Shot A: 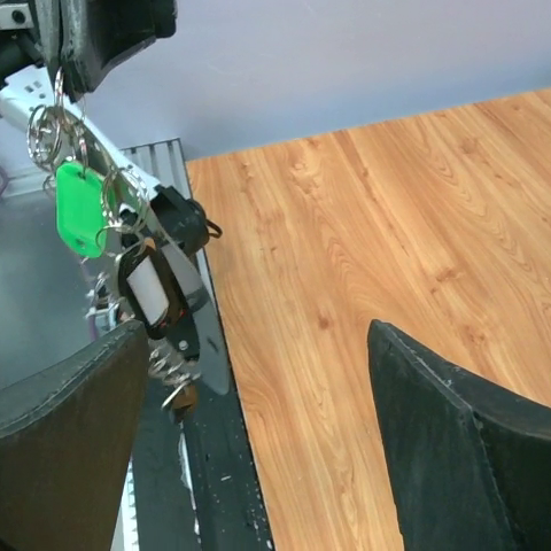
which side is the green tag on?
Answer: left
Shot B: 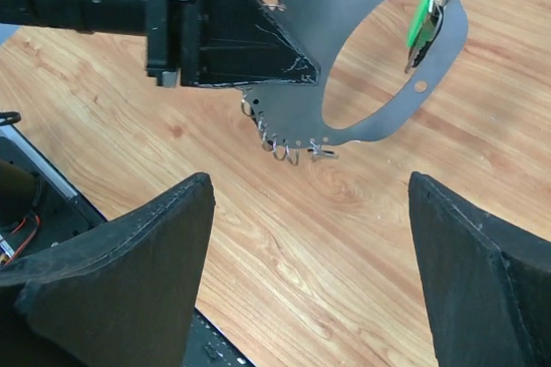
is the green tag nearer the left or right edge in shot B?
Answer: right
